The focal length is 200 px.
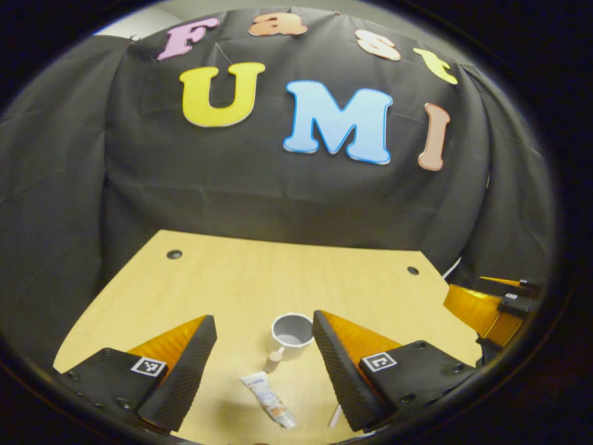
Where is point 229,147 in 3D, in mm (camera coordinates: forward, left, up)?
(610, 222, 298)

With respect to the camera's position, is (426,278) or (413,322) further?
(426,278)

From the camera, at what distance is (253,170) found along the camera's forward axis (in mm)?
652

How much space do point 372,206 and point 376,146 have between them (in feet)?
0.833

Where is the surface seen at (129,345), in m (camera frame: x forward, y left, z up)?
(0.222, 0.336, -0.304)

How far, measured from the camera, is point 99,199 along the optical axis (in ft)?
1.873

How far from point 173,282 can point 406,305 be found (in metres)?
0.698

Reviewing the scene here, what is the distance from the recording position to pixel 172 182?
65.9cm

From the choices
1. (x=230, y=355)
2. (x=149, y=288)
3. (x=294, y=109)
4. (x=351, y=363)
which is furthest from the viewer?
(x=294, y=109)

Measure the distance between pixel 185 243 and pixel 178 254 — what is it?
0.080 m

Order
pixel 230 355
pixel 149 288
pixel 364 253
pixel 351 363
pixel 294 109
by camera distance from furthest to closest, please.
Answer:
pixel 364 253
pixel 294 109
pixel 149 288
pixel 230 355
pixel 351 363

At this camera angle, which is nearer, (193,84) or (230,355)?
(230,355)

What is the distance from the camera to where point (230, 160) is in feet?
2.072

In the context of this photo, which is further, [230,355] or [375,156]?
[375,156]

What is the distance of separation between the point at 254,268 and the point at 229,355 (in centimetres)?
32.9

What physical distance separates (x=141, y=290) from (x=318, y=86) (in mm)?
885

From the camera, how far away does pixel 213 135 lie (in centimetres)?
58.6

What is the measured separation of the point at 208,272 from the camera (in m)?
0.531

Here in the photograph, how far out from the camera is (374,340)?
89 millimetres

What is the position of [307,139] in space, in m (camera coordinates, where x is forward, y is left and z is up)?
(0.598, -0.047, 0.305)

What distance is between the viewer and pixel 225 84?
0.503 meters

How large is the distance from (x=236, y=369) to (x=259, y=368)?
0.043 metres

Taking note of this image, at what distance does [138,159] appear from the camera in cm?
59.8
